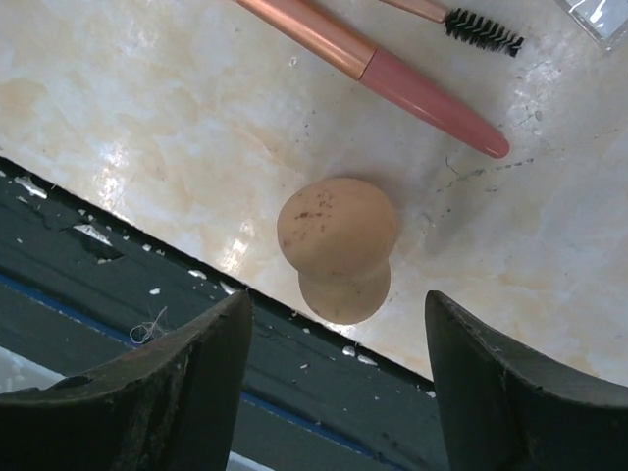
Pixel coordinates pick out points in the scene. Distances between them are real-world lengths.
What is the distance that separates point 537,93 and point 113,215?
166 mm

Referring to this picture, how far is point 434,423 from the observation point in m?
0.21

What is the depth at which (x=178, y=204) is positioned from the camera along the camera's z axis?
0.569ft

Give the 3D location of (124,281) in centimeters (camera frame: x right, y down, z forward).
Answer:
(-8.7, 2.1, 20.2)

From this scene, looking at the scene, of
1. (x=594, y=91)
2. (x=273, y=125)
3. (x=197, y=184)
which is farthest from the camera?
(x=197, y=184)

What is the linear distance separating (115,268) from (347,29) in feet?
0.48

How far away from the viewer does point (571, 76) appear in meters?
0.12

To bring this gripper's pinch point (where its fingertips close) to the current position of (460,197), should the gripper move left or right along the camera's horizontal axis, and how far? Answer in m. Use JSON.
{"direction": "right", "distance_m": 0.042}

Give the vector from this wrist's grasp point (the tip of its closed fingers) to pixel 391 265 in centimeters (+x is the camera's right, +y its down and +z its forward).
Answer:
(2.2, -1.0, 1.6)

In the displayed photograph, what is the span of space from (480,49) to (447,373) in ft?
0.30

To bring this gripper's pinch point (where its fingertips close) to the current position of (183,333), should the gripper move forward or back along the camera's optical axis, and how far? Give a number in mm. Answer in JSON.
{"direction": "back", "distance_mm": 47}

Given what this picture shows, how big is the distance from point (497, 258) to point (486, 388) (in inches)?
3.17

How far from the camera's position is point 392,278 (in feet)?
0.55

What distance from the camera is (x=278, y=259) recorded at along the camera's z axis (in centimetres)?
17.7

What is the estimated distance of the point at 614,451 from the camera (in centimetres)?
4.7

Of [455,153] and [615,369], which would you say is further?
[615,369]

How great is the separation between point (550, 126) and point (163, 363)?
123 millimetres

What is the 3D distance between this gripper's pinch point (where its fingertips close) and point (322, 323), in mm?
44

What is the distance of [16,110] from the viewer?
0.547ft

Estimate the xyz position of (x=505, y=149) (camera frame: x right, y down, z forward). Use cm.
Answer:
(6.0, -2.7, 12.7)

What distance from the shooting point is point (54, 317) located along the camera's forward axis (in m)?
0.22

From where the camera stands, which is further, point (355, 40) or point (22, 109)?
point (22, 109)

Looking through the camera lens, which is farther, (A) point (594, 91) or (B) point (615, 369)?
(B) point (615, 369)

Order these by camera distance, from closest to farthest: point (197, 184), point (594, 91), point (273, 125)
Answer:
point (594, 91) < point (273, 125) < point (197, 184)

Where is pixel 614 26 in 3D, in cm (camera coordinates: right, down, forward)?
(8.0, -5.6, 10.6)

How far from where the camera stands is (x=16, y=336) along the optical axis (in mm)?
234

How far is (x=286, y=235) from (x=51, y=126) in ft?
0.35
